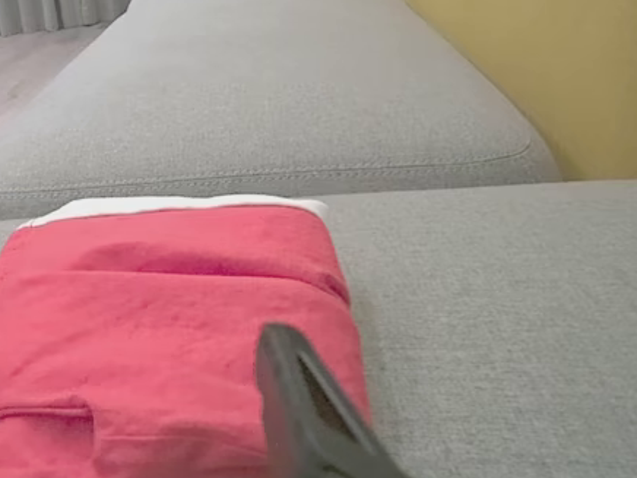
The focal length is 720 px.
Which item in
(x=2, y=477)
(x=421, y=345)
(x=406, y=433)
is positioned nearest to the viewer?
(x=2, y=477)

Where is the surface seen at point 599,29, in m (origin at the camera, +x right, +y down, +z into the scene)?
(0.229, -0.176, 0.714)

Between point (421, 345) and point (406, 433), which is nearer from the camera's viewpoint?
point (406, 433)

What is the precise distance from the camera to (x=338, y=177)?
0.634 metres

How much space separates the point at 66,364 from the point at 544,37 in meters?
0.717

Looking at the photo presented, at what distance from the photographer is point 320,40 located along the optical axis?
3.090ft

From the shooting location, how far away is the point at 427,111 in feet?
2.302

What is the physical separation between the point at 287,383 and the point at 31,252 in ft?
0.774

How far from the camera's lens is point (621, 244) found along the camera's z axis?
402 millimetres

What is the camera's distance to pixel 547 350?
12.20 inches

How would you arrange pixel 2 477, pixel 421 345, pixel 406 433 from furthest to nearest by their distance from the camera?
pixel 421 345, pixel 406 433, pixel 2 477

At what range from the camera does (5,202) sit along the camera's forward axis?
2.015ft

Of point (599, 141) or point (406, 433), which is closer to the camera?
point (406, 433)

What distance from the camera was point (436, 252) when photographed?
38.7 centimetres

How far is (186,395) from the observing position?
0.207 meters

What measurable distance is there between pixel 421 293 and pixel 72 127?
46.8cm

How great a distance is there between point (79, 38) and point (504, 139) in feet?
9.882

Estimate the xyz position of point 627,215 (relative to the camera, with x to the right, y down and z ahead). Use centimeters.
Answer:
(15.6, -1.1, 43.8)

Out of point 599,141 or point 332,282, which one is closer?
point 332,282

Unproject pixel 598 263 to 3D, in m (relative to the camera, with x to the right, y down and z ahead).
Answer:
(0.123, 0.013, 0.379)

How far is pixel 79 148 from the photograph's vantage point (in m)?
0.662

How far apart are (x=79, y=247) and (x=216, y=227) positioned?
2.25 inches

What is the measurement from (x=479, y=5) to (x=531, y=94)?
0.815 ft
